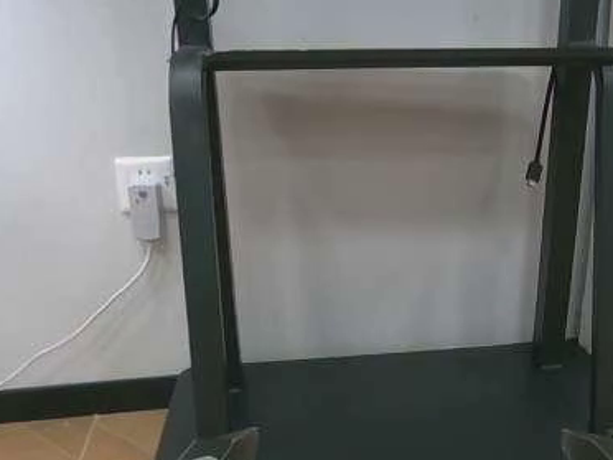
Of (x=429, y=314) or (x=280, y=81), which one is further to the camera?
(x=429, y=314)

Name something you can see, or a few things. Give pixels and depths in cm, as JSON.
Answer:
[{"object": "wall socket", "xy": [126, 175], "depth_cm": 102.3}]

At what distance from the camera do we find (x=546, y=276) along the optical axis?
97.9 centimetres

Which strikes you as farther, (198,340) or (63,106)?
(63,106)

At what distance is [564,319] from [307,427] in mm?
445

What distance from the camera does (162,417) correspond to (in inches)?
43.70

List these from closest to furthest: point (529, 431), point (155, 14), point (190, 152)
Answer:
point (190, 152) < point (529, 431) < point (155, 14)

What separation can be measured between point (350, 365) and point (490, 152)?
1.396 ft

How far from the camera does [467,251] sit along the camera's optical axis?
1.108 meters

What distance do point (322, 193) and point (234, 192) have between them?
0.139 meters

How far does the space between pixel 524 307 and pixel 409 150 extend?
0.368 m

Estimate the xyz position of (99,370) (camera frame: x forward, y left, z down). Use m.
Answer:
(1.117, 0.348, 0.239)

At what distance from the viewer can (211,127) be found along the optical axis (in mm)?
885

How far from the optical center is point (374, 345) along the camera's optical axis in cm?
114.3

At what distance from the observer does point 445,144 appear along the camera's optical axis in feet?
3.459

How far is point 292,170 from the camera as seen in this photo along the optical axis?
1.050 metres

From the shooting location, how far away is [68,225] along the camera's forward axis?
1.045m

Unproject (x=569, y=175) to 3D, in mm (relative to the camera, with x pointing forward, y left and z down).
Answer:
(925, -387, -81)
